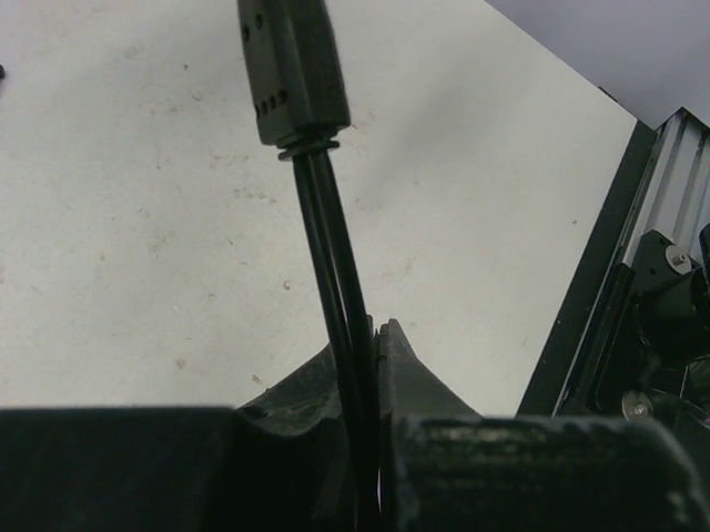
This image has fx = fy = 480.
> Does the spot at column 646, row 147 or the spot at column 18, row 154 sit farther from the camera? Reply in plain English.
The spot at column 646, row 147 is further away.
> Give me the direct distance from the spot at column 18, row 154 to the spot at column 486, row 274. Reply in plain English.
It comes to 32 cm.
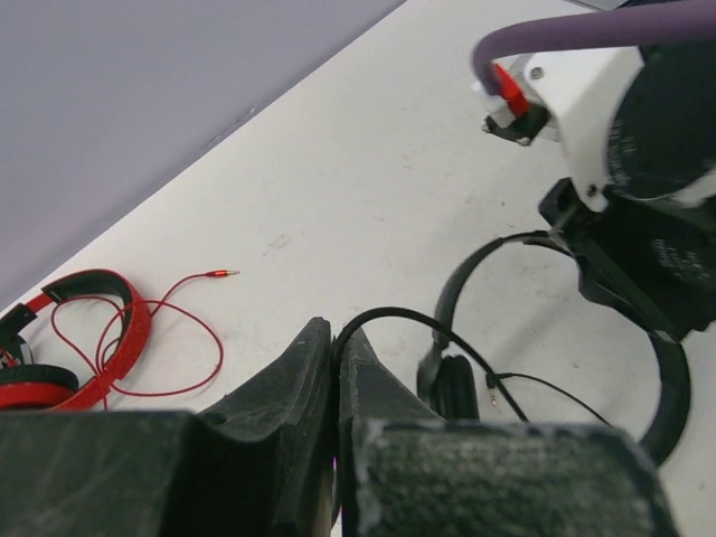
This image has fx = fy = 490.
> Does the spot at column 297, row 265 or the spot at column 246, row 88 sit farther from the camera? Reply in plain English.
The spot at column 246, row 88 is further away.
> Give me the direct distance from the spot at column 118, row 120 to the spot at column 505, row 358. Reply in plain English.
It comes to 51 cm.
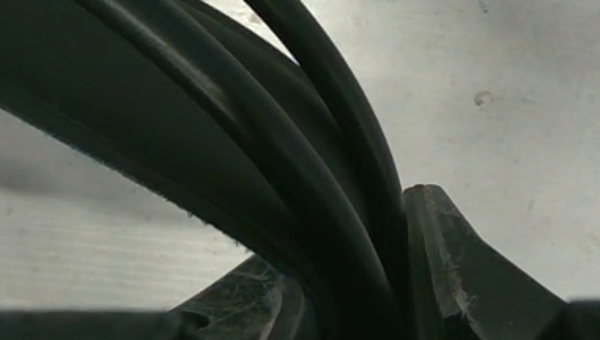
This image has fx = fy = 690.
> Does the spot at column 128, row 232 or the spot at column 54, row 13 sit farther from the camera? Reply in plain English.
The spot at column 128, row 232 is further away.
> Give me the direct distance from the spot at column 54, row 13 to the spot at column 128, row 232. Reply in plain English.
It comes to 19 cm.
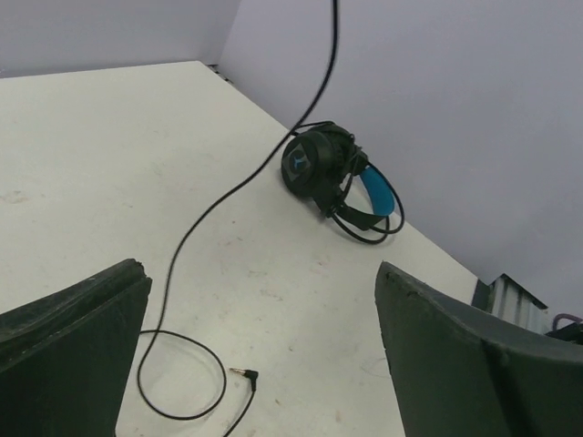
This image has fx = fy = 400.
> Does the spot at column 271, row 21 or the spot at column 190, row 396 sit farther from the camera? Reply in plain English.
The spot at column 271, row 21 is further away.
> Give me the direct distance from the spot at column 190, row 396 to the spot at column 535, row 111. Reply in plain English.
It comes to 64 cm.
